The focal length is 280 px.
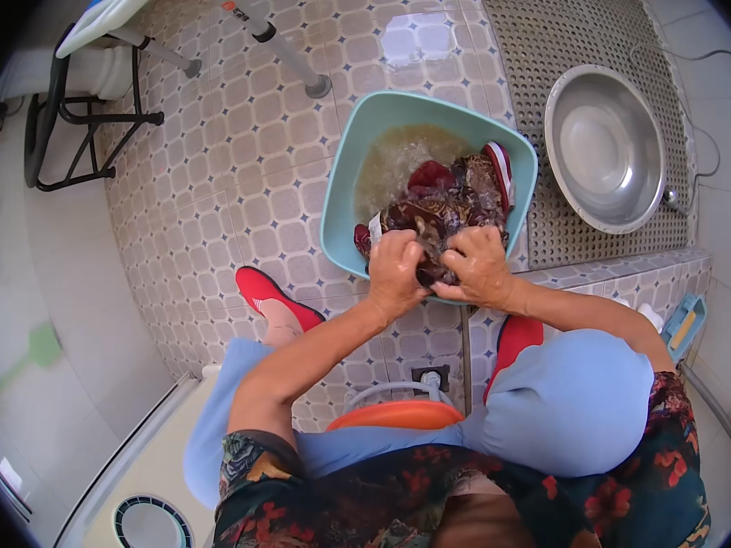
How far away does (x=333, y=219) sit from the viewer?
480 millimetres

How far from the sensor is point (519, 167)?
388 mm

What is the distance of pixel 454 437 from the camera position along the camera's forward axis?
37.8 cm

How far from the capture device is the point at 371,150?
47.7 centimetres

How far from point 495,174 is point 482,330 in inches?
11.08

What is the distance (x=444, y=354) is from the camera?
644mm

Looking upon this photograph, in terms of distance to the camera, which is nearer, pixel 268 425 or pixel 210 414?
pixel 268 425

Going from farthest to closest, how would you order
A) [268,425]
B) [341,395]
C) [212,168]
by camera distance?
1. [341,395]
2. [212,168]
3. [268,425]

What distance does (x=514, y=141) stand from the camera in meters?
0.371

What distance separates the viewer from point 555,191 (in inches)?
17.96

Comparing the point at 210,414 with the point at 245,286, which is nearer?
the point at 210,414

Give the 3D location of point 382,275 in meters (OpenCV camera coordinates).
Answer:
(0.024, 0.002, 0.410)

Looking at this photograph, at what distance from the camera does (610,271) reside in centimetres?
42.9

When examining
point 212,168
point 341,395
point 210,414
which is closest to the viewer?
point 210,414

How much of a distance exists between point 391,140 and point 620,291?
0.555 metres

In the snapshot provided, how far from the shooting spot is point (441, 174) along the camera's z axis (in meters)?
0.469

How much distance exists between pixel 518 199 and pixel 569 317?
21.7 cm

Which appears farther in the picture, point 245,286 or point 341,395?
point 341,395

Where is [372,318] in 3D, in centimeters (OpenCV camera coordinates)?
(1.0, 6.4, 40.5)

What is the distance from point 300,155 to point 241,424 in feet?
1.628

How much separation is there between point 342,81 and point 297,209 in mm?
291

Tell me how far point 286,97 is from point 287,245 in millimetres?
333

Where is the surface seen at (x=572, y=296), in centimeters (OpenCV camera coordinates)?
(28.4, 3.0, 31.0)
